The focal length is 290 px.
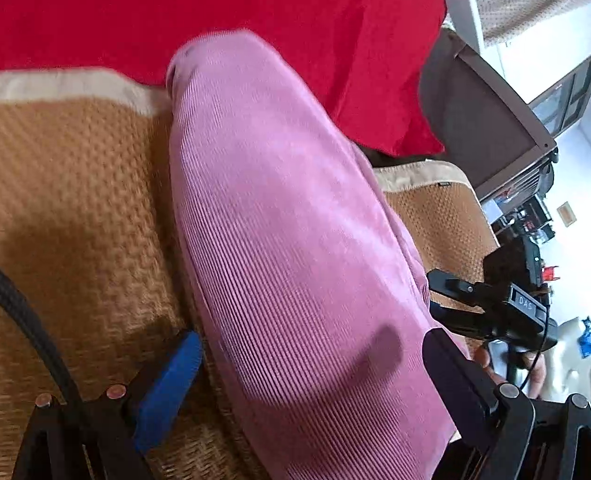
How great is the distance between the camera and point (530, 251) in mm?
255

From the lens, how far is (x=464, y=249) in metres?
0.511

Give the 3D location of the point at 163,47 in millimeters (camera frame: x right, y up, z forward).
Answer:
(-134, 193, 216)

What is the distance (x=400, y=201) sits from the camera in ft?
1.812

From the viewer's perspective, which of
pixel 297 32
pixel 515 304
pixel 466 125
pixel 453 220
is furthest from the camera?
pixel 466 125

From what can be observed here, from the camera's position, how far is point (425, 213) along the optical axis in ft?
1.790

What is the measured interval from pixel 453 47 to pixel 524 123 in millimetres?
362

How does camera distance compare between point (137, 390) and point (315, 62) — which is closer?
point (137, 390)

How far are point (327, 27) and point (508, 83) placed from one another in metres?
0.714

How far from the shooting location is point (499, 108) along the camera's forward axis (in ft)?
2.133

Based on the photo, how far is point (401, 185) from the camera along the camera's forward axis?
0.559 m

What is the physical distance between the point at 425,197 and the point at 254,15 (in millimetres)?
473

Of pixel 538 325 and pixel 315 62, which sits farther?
pixel 315 62

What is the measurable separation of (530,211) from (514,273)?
11.896 ft

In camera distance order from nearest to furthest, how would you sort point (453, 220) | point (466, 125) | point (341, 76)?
point (341, 76)
point (453, 220)
point (466, 125)

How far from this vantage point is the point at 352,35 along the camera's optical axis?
0.341m

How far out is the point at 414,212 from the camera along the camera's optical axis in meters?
0.549

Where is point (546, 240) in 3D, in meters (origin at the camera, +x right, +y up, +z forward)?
(3.129, 0.032, 2.552)

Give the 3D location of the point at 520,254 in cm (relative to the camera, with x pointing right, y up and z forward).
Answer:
(26.5, -1.4, 26.1)

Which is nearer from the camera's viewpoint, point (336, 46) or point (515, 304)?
point (515, 304)

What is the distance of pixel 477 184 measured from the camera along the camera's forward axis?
2.401 feet

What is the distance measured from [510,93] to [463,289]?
801 millimetres

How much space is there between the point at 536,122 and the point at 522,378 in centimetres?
76.2
